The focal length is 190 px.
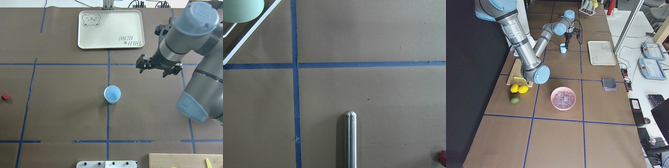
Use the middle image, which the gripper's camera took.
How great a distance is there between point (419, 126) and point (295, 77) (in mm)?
261

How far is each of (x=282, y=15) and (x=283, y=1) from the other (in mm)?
27

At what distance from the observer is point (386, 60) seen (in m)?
0.38

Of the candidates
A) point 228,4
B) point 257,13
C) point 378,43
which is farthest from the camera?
point 378,43

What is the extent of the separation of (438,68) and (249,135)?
384mm

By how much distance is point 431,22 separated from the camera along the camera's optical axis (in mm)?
398

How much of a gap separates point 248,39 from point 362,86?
22.4 centimetres

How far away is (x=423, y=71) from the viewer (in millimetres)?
393

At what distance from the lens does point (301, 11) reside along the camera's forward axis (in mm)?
357

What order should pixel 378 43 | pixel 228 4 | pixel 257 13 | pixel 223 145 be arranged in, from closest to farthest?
pixel 228 4
pixel 257 13
pixel 223 145
pixel 378 43

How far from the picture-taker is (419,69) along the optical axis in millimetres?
391

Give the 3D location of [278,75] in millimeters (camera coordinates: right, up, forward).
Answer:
(-101, 16, 347)

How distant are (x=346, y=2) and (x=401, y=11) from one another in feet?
0.36

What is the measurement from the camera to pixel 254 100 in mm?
339

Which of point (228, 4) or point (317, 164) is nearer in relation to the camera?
point (228, 4)

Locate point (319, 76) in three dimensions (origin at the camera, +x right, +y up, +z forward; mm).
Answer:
(-27, 13, 359)

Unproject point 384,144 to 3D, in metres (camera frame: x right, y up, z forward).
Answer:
(0.097, -0.117, 0.375)

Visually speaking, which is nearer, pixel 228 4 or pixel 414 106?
pixel 228 4

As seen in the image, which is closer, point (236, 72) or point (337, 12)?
point (236, 72)

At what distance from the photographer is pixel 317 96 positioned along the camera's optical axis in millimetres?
357

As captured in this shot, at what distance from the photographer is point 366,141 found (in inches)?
14.55

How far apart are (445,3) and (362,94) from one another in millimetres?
253

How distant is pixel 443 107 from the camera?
0.40 m
